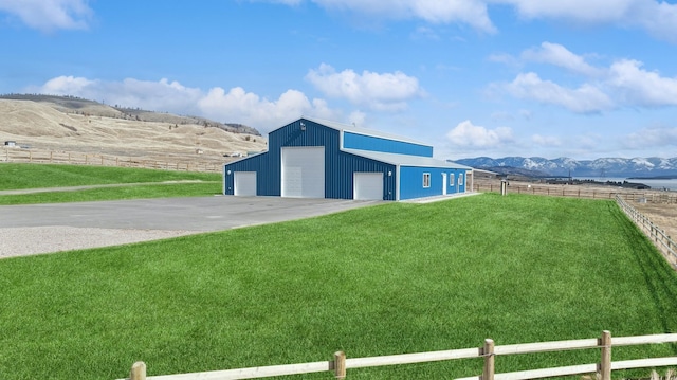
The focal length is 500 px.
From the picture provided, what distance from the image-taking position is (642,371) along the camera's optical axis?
28.6 feet

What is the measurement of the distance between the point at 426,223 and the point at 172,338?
58.4 feet

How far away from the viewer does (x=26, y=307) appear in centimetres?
1114

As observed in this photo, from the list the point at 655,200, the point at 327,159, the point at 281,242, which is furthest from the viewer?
the point at 655,200

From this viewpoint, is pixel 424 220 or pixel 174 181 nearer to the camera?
pixel 424 220

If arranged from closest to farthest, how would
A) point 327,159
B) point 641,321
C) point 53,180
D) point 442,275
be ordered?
point 641,321 < point 442,275 < point 327,159 < point 53,180

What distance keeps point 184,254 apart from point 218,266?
1.91 meters

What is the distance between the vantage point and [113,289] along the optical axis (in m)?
12.5

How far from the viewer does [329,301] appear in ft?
39.9

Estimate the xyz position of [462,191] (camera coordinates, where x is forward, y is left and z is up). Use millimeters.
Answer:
(59562, -14815, -126)

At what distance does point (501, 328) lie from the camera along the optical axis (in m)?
10.5

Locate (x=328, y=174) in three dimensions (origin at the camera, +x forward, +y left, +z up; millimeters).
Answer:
(42062, 846, 1336)

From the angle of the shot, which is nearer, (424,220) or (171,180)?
(424,220)

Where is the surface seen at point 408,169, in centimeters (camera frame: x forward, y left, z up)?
(4172, -587, 168)

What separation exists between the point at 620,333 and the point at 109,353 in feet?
32.9

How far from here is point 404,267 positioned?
1576cm

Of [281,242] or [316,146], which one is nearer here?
[281,242]

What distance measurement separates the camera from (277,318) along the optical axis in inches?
429

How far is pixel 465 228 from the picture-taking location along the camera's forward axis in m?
24.7

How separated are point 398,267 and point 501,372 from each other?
730cm

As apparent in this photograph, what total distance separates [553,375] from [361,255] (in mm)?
10082

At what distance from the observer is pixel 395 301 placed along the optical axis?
1234cm

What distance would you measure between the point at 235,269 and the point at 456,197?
35700 mm
